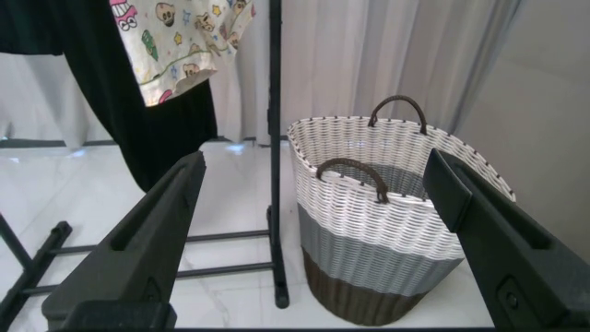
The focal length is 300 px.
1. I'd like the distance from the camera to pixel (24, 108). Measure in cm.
139.3 cm
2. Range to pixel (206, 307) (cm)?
82.7 cm
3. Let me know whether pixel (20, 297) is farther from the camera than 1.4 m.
Nope
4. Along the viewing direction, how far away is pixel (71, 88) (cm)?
136.6 cm
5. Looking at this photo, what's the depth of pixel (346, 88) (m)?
1.519 m
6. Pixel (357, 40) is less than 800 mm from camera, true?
Nope
